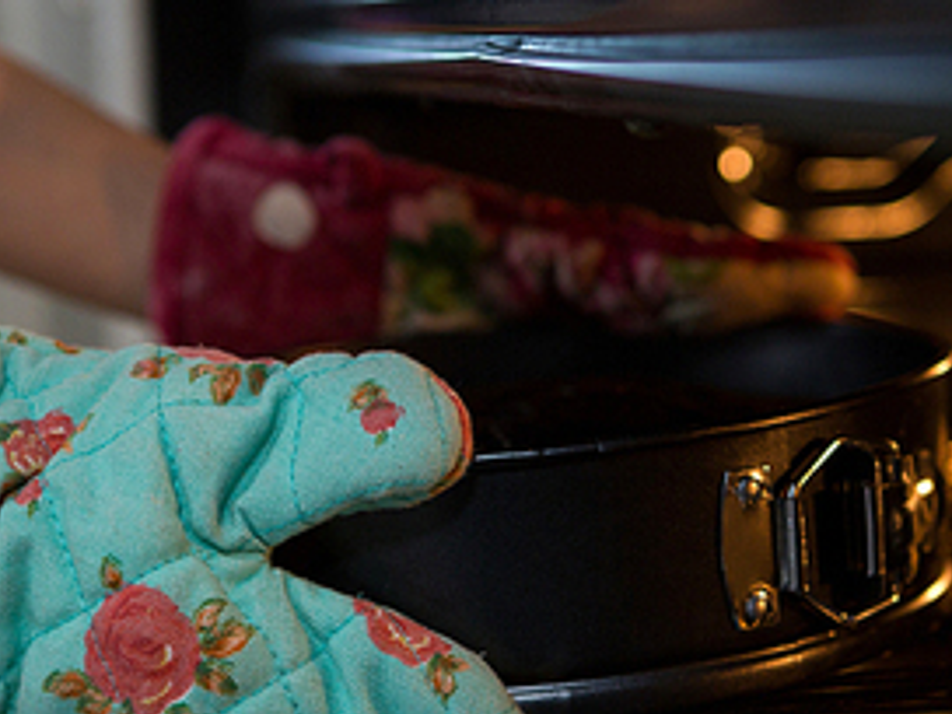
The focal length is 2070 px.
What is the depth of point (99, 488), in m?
0.540
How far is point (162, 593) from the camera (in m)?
0.537
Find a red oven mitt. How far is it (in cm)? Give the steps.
Pixel: (439, 253)
Endpoints: (159, 232), (852, 288)
Apparent size = √((852 - 159)² + (288 - 232)²) = 695 px
True size ≈ 26.0 cm
Depth = focal length × true size / apparent size = 2070 × 26.0 / 695 = 77.4 cm
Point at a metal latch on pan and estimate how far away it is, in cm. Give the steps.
Pixel: (827, 530)
Endpoints: (726, 572), (939, 488)
Apparent size = √((939 - 726)² + (572 - 488)²) = 229 px
True size ≈ 6.3 cm
Depth = focal length × true size / apparent size = 2070 × 6.3 / 229 = 56.9 cm
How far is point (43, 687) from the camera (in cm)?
55.0
